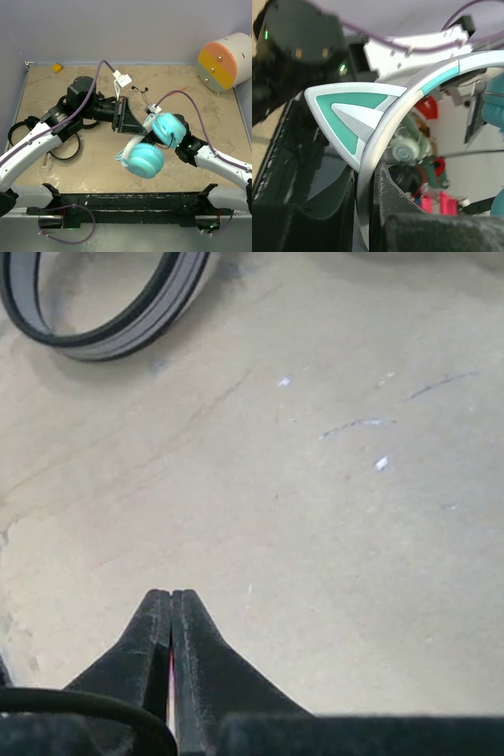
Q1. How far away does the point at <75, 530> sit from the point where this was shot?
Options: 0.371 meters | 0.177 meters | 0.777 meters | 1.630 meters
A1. 0.371 meters

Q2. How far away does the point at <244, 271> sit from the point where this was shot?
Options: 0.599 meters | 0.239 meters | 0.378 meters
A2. 0.378 meters

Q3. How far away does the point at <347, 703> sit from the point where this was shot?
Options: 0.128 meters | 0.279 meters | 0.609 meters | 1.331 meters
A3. 0.279 meters

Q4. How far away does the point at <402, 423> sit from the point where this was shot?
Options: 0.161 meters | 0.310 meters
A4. 0.310 meters

